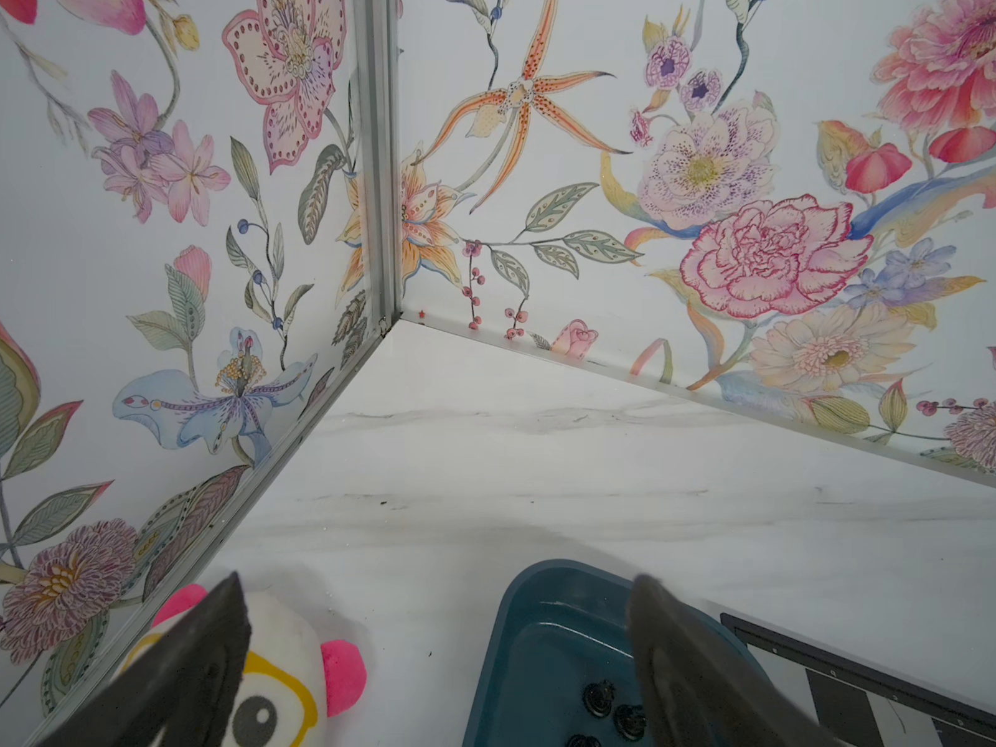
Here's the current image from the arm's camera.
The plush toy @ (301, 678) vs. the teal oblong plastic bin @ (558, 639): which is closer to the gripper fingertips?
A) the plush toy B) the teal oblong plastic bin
A
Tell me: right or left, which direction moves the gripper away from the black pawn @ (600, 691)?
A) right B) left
B
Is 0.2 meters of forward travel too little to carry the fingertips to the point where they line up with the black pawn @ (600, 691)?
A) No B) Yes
A
